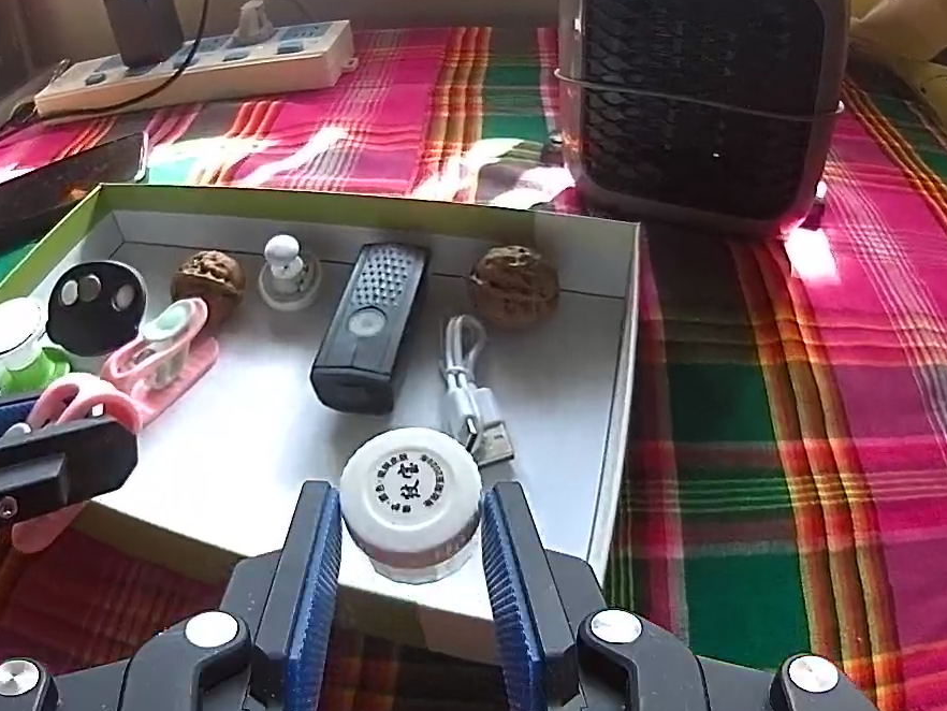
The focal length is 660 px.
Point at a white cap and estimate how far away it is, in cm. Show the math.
Location: (411, 485)
Endpoints: (411, 427), (411, 582)
Span in pixels = 582 - 427 = 155 px
Physical span ≈ 3.0 cm
Depth = focal length × physical span / span in pixels = 660 × 3.0 / 155 = 12.8 cm
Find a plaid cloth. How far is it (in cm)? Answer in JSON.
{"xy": [894, 461], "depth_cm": 17.5}
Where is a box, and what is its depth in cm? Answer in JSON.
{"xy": [227, 461], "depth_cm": 20.8}
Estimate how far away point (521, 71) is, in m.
0.412
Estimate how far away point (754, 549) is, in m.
0.165
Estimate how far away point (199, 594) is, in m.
0.176
